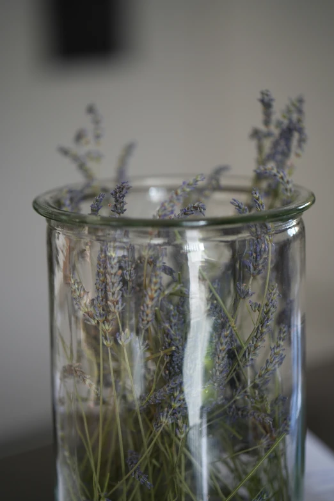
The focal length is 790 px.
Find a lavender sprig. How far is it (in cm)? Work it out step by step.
Location: (262, 325)
Opposite edges: (247, 365), (276, 285)
Size in the image = √((276 - 247)² + (365 - 285)²) = 85 px
Physical size ≈ 4.2 cm
Distance from the camera = focal length × physical size / size in the image = 790 × 4.2 / 85 = 39.0 cm
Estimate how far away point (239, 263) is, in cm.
39.2
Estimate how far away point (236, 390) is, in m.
0.403
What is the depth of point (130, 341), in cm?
39.1
